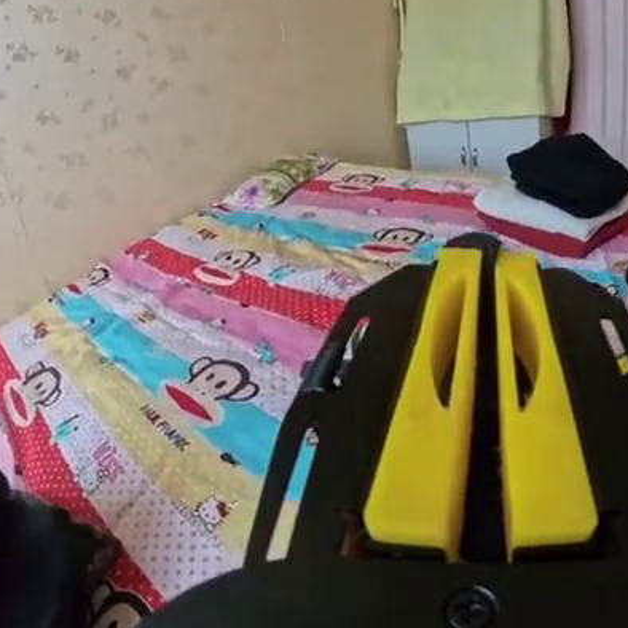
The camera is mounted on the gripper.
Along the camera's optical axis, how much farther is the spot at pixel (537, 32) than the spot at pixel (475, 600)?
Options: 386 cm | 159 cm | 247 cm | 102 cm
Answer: 159 cm
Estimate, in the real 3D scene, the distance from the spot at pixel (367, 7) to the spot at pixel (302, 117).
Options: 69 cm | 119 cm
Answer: 69 cm
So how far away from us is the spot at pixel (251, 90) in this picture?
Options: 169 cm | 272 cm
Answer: 169 cm
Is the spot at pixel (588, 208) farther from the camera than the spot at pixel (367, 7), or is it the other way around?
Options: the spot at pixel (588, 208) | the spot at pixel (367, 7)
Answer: the spot at pixel (367, 7)
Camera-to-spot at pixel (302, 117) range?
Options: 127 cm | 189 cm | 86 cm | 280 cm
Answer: 189 cm
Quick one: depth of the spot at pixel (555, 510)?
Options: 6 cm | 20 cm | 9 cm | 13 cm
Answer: 6 cm
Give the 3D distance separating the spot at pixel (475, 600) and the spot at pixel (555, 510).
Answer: 2 cm
